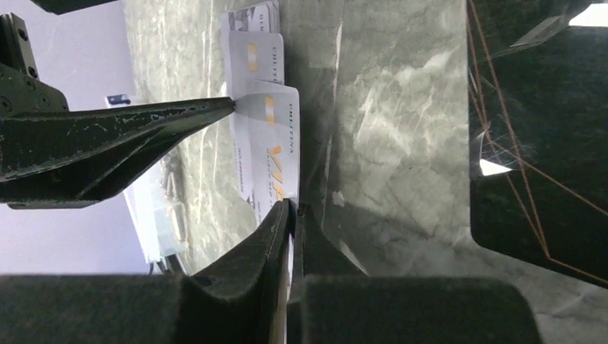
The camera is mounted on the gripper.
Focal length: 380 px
<question>Can you tell how far the spot at (387, 190) is from the camera?</question>
<answer>Roughly 119 millimetres.</answer>
<question>For the log: distance between the spot at (204, 233) and the spot at (387, 190)?</question>
<answer>Around 261 millimetres.</answer>
<question>distance from camera to the spot at (186, 109)?</question>
<answer>Around 165 millimetres.</answer>
<question>Which is the closer of the two, the spot at (464, 65) or the spot at (87, 253)?</question>
<answer>Closer: the spot at (464, 65)</answer>
<question>Say which is more distant from the camera: the spot at (204, 233) or the spot at (49, 60).</question>
<answer>The spot at (49, 60) sits farther back.</answer>
<question>Check whether the distance from the camera to the spot at (325, 123) is below 60 millimetres.</question>
<answer>No</answer>
